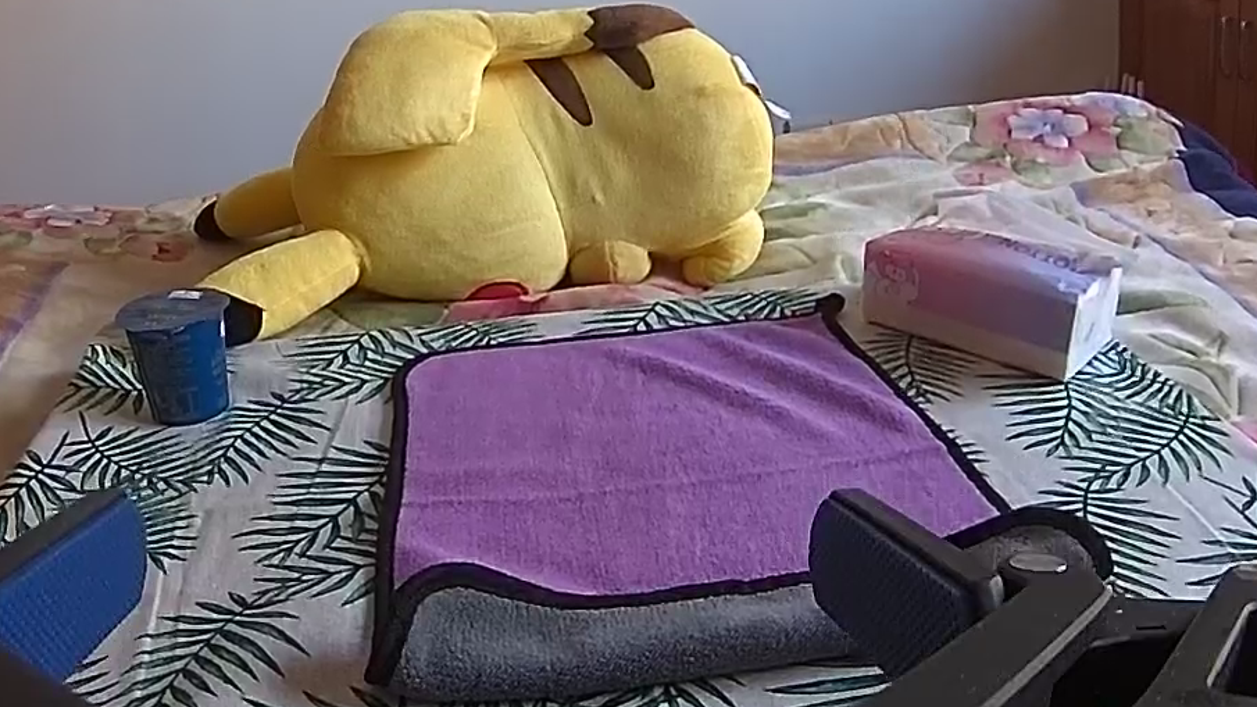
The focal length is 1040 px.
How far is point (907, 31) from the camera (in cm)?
175.7
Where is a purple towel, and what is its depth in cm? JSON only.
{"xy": [595, 516], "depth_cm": 45.6}
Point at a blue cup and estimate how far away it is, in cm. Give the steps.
Location: (178, 335)
Endpoints: (175, 290), (175, 424)
Apparent size = 424 - 290 = 134 px
True size ≈ 7.8 cm
Depth = focal length * true size / apparent size = 1040 * 7.8 / 134 = 60.5 cm
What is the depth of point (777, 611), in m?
0.37
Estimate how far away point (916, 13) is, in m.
1.75
